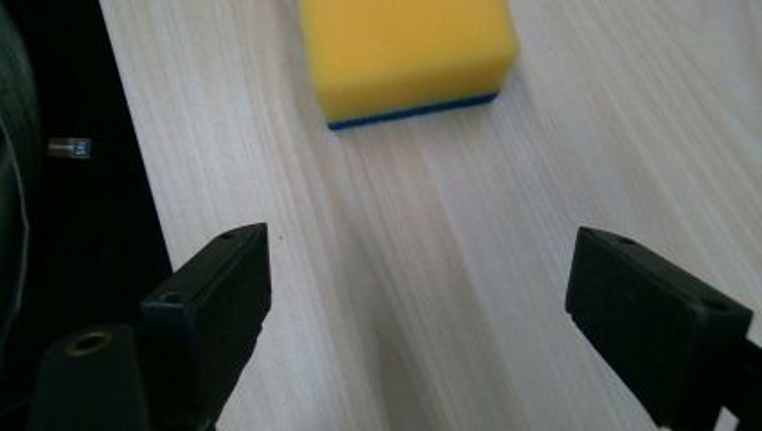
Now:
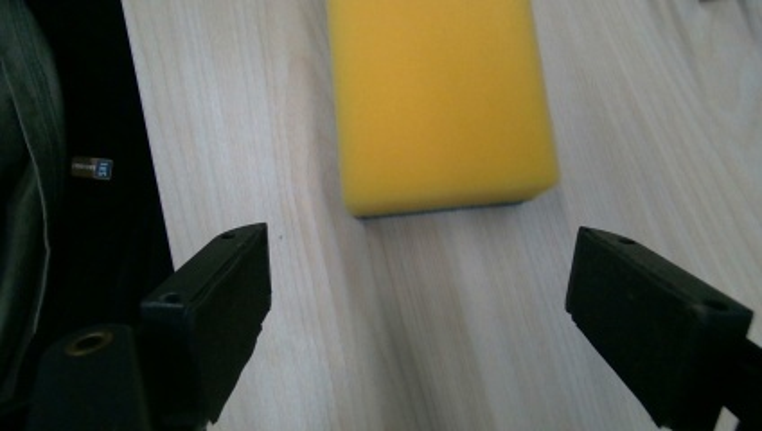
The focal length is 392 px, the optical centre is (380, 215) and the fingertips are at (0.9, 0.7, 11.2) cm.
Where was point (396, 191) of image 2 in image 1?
[363, 71]
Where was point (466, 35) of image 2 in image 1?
out of view
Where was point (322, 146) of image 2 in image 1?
[293, 69]
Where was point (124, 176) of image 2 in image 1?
[103, 152]
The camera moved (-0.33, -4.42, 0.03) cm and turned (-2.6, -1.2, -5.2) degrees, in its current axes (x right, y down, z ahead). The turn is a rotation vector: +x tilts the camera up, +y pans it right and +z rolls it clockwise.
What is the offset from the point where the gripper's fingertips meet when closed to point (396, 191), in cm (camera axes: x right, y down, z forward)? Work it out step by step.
Same point in image 1: (363, 71)
Lens distortion: small
Without the rotation = (363, 71) rotated by (2.6, 1.2, 5.2) degrees = (385, 50)
Parallax in y = 50 - 191 = -141 px
Pixels from centre = 50 - 215 = -165 px
Depth = (focal length · move down - pixels from centre · move ahead) / parallax = (392 · (-4.42) - (-165) · 0.03) / (-141) = (-1732.64 - (-4.95)) / (-141) = -1727.69 / (-141) = 12.3 cm
Right of the camera = (x - centre x) · depth / focal length = (396 - 380) · 12.3 / 392 = 0.5 cm
Down from the camera = (y - centre y) · depth / focal length = (191 - 215) · 12.3 / 392 = -0.8 cm
From the fingertips = (right, down, depth) - fingertips = (0.5, -0.8, 12.3) - (0.9, 0.7, 11.2) = (-0.4, -1.5, 1.1) cm
Would the fingertips close on that exact spot? maybe
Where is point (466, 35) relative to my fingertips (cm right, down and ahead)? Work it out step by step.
Same point in image 1: out of view, so can't triangulate
Depth by eye ≈ 12.8 cm
Right of the camera = (x - centre x) · depth / focal length = (466 - 380) · 12.8 / 392 = 2.8 cm
Down from the camera = (y - centre y) · depth / focal length = (35 - 215) · 12.8 / 392 = -5.9 cm
From the fingertips = (right, down, depth) - fingertips = (2.8, -5.9, 12.8) - (0.9, 0.7, 11.2) = (1.9, -6.6, 1.6) cm
Would the fingertips close on that exact spot? no
